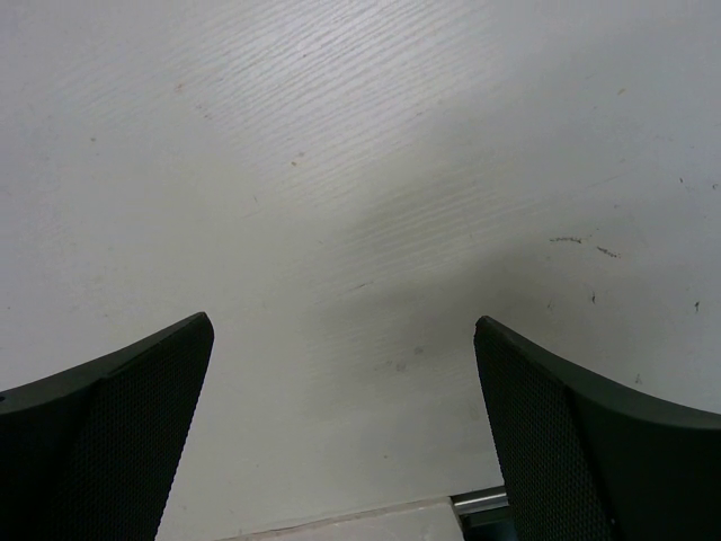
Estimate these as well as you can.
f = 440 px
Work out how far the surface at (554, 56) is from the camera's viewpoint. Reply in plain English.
Depth: 21 cm.
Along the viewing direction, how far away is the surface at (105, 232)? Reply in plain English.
28 cm or so.
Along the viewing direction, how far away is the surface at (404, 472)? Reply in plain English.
Looks like 29 cm.
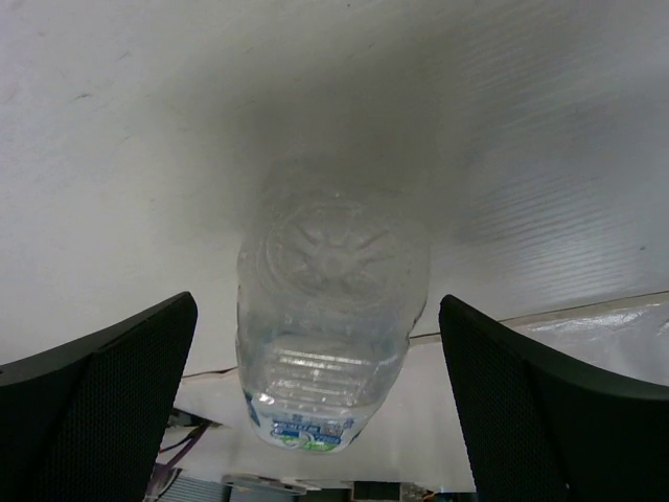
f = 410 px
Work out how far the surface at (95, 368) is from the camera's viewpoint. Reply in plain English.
Depth: 9 cm.
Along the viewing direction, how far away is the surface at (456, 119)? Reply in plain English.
12 cm or so.
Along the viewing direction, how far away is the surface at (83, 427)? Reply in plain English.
Looks like 8 cm.
